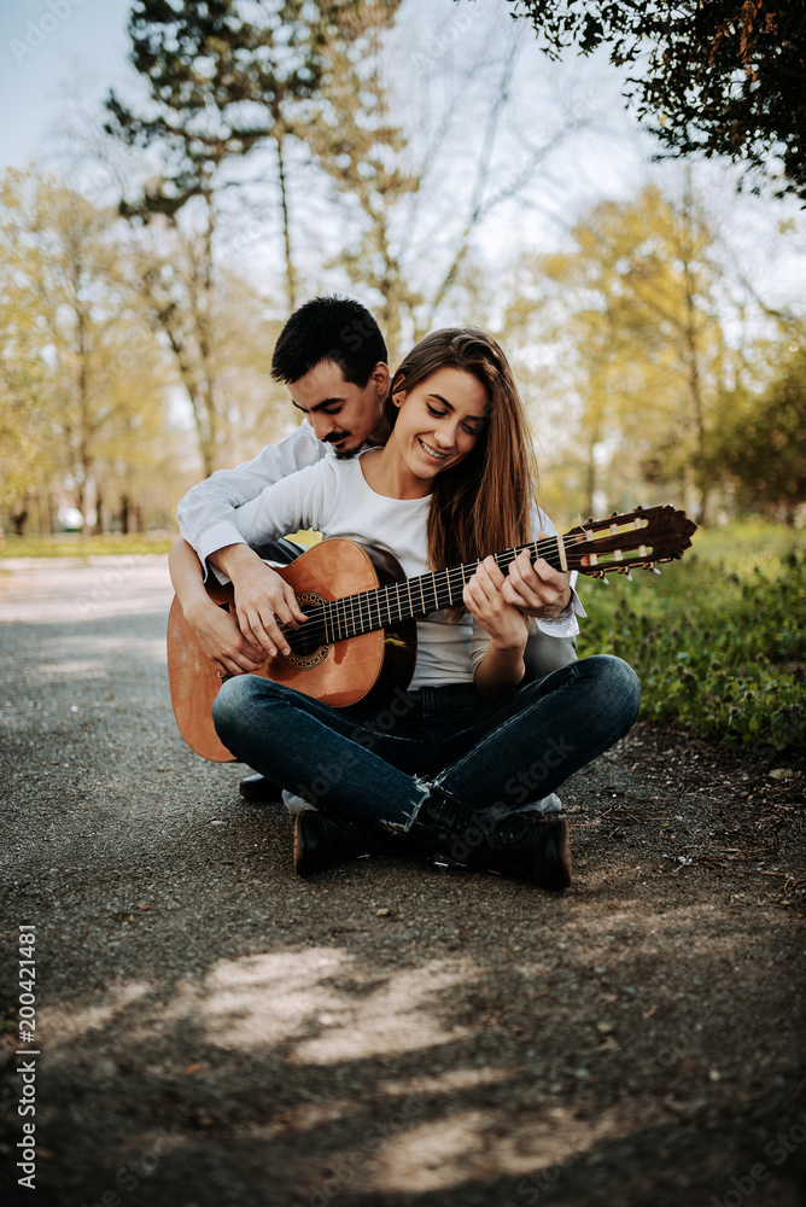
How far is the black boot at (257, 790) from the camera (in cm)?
311.1
